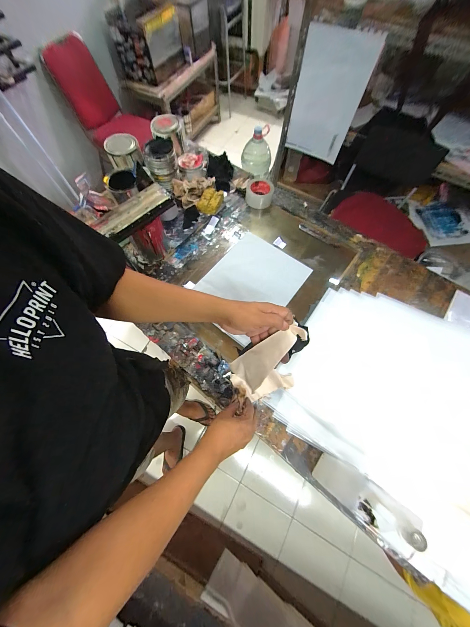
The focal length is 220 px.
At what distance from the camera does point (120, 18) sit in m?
1.313

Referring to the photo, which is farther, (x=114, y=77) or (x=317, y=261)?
(x=114, y=77)

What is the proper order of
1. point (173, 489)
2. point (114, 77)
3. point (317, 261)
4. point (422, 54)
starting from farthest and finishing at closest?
point (114, 77)
point (422, 54)
point (317, 261)
point (173, 489)

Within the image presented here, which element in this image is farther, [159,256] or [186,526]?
[186,526]

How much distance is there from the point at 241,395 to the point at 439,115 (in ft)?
4.917

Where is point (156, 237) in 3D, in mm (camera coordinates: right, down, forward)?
(-230, -225, 636)

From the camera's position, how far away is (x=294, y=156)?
1.351m

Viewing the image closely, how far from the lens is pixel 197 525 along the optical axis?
1040 millimetres

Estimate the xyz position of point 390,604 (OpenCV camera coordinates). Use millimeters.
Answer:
(679, 1268, 941)

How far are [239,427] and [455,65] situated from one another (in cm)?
154.1

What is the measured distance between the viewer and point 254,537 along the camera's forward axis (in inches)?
41.83

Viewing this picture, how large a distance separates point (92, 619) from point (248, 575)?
3.865 ft

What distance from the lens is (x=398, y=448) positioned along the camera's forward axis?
0.560 m

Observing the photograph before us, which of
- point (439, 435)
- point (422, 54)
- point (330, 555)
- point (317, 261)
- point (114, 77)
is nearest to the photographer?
point (439, 435)

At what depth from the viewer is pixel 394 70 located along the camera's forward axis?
0.952 m

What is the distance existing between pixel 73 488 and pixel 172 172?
0.878 metres

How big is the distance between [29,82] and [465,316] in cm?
243.4

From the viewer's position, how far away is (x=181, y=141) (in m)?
0.837

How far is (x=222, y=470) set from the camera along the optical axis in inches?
47.35

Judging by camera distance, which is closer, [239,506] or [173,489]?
[173,489]

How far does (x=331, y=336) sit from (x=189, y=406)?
948mm

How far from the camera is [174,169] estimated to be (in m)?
0.771

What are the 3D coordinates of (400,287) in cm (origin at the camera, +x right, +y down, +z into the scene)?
(54.2, -8.5, 70.4)
